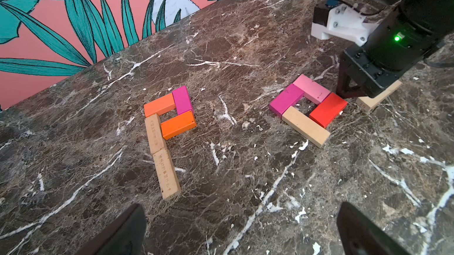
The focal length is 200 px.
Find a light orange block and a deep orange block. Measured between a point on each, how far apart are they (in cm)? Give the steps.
Light orange block: at (160, 107), depth ≈ 38.3 cm
Deep orange block: at (179, 125), depth ≈ 35.5 cm
Difference in the image plane ≈ 5.4 cm
Depth difference = 38.3 − 35.5 = 2.8 cm
Total distance = √(difference in the image plane² + depth difference²) = √(5.4² + 2.8²) = 6.1 cm
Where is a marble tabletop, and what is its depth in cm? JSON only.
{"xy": [267, 205], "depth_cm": 27.9}
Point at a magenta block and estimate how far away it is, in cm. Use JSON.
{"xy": [182, 99], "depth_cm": 38.4}
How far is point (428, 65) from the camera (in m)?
0.357
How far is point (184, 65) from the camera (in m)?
0.457
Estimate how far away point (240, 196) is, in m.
0.290
